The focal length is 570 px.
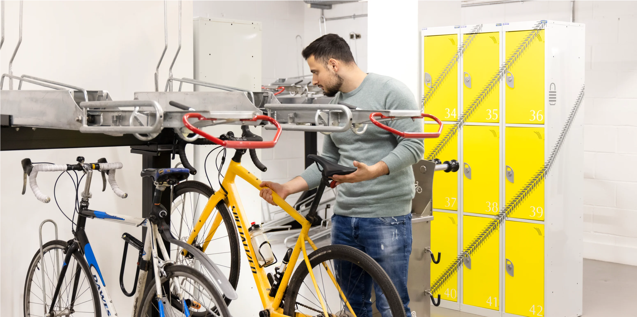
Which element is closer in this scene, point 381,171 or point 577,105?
point 381,171

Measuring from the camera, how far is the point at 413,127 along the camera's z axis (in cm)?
217

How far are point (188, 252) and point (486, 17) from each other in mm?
4656

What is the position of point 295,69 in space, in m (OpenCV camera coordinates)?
(-0.27, -1.07, 6.85)

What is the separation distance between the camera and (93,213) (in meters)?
2.23

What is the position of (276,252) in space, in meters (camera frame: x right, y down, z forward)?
(-0.40, 0.89, 5.38)

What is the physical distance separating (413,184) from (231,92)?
0.89 meters

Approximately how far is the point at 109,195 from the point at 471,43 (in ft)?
8.38

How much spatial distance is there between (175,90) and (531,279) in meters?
2.56

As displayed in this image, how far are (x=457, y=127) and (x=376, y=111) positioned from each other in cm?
250

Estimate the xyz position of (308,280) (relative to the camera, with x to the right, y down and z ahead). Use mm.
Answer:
(-39, 463, 2158)

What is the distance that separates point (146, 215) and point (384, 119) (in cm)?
129

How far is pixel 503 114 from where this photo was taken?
3814 mm

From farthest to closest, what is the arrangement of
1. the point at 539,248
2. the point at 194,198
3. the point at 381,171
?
the point at 539,248 → the point at 194,198 → the point at 381,171

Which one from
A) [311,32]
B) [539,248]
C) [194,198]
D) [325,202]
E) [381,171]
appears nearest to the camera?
[381,171]

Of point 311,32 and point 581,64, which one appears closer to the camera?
point 581,64

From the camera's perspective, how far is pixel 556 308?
3.76 m

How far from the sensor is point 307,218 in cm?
213

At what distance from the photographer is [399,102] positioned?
2.24 metres

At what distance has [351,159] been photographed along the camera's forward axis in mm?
2346

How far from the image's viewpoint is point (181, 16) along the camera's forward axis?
2.82 meters

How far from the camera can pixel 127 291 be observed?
2674mm
